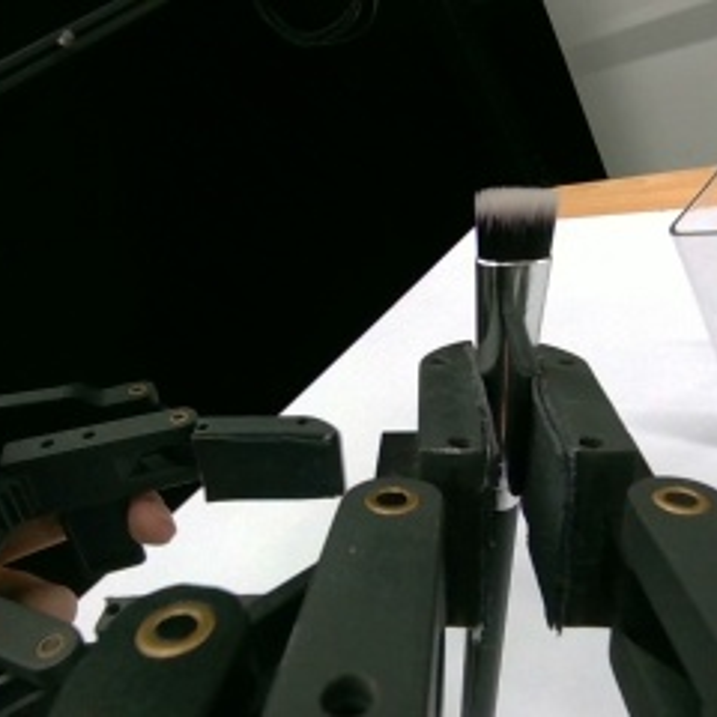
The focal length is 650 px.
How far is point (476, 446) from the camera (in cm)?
8.0
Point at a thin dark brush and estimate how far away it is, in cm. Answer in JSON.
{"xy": [518, 210], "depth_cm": 9.1}
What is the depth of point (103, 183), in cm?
109.6
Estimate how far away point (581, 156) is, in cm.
149.0
